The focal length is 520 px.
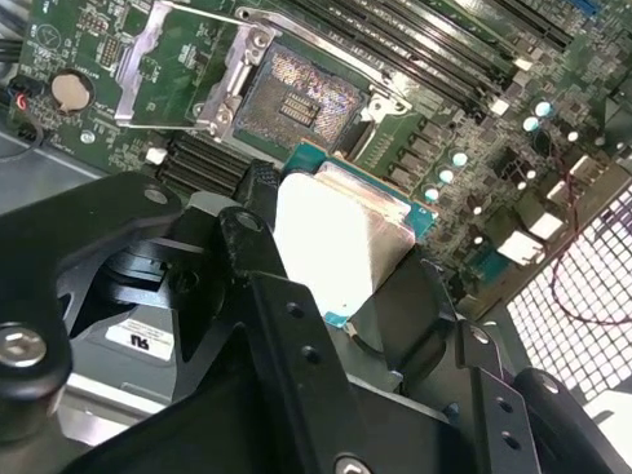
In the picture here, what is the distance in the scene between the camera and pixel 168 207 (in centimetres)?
10.1

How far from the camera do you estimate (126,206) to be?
0.309 feet

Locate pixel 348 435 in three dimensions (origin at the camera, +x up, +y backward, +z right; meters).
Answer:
(-0.026, -0.066, 0.004)

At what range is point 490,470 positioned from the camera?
0.243ft

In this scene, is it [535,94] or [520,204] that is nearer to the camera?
[535,94]

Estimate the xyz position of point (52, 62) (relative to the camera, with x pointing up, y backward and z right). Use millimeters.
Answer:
(93, -271, -140)

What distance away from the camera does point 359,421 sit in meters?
0.07

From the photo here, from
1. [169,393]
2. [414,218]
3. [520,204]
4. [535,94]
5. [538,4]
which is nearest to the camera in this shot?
[414,218]

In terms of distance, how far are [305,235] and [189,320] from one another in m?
0.05

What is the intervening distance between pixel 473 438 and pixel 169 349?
17.9 cm

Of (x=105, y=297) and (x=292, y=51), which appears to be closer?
(x=105, y=297)

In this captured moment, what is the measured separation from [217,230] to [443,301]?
0.196ft

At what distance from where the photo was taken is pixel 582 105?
0.929ft

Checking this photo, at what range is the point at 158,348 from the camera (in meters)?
0.23

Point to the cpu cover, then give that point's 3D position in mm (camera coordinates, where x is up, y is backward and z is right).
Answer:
(171, 65), at (91, -272, -77)

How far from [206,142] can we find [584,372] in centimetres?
23.0

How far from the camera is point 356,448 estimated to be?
0.06 metres

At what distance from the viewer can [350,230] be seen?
5.67 inches
